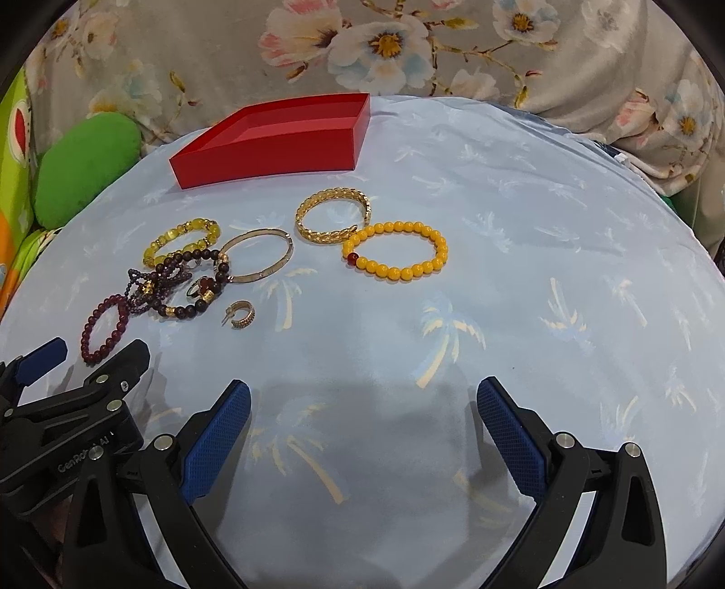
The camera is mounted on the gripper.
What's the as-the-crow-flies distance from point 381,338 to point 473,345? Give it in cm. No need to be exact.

~5cm

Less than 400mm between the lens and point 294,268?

yes

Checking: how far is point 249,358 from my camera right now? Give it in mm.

It's about 138mm away.

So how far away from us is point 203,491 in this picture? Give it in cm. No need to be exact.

I'd say 6cm.

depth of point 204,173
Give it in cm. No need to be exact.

Its depth is about 28cm.

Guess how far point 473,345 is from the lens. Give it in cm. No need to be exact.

Maybe 14cm.

